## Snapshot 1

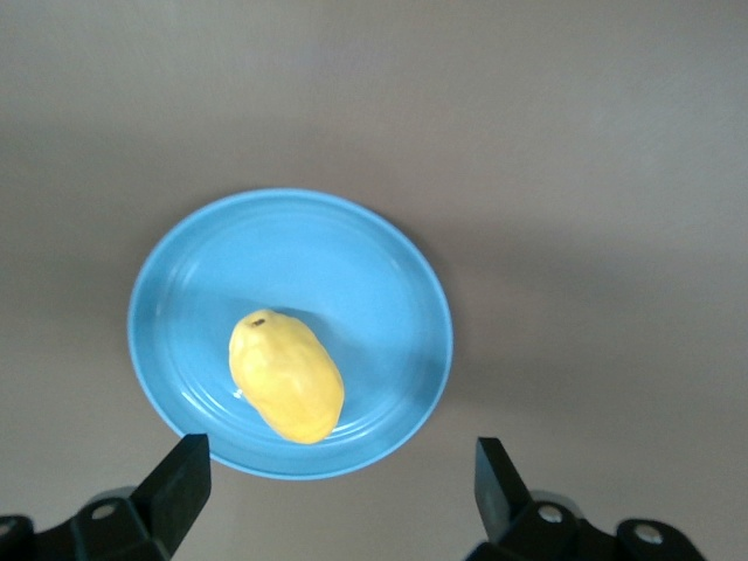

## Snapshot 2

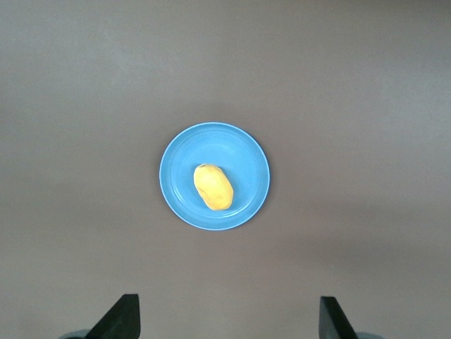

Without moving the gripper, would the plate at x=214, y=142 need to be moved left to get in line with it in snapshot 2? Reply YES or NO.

NO

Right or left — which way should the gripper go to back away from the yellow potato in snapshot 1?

Right

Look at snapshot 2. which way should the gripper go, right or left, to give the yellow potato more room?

Right

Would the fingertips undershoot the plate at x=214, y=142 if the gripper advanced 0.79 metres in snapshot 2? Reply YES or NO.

NO

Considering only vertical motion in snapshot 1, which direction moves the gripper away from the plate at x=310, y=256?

Down

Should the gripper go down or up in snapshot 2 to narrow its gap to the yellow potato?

Up

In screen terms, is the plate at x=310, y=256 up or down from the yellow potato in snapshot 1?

Up

